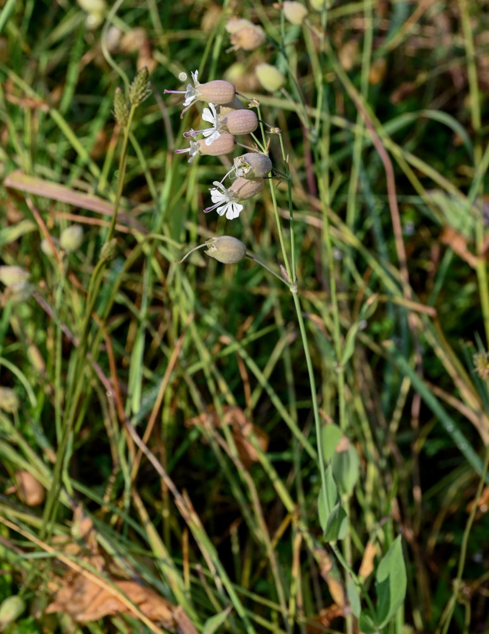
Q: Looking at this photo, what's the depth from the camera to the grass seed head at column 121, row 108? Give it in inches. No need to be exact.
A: 15 in
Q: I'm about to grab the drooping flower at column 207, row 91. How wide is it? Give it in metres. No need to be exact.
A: 0.01 m
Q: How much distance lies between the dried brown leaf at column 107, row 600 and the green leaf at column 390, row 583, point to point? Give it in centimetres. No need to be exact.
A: 13 cm
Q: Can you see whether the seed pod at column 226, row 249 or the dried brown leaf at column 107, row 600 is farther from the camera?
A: The dried brown leaf
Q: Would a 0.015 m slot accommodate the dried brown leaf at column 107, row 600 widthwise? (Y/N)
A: N
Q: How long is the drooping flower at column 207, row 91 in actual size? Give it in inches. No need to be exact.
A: 1 in
